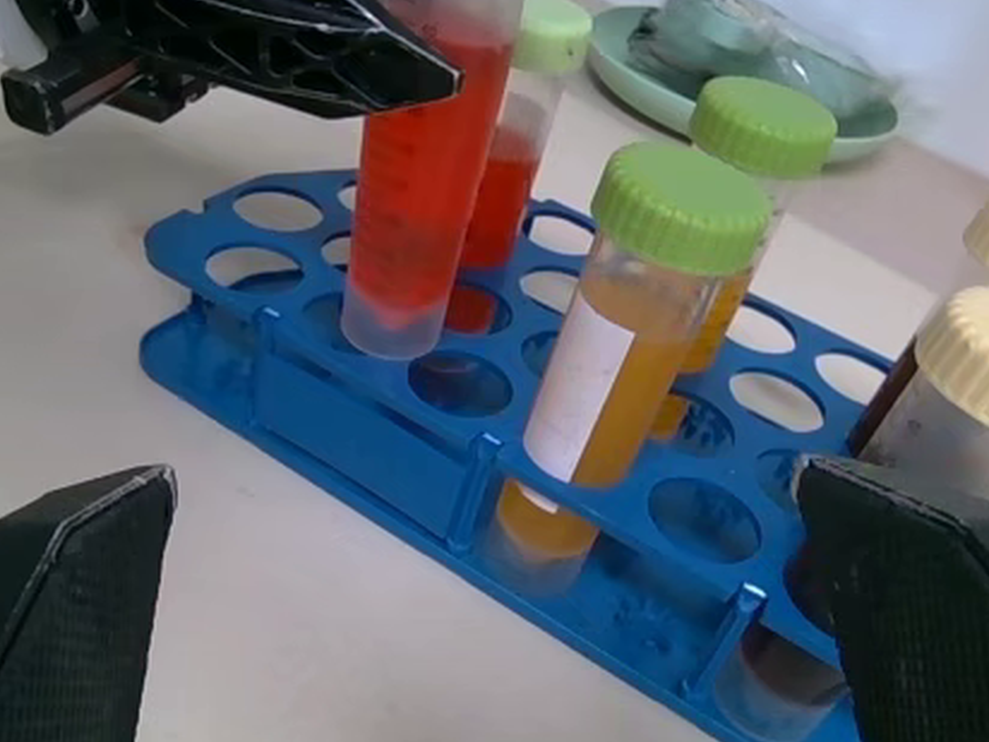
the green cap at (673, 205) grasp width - 3.2 cm
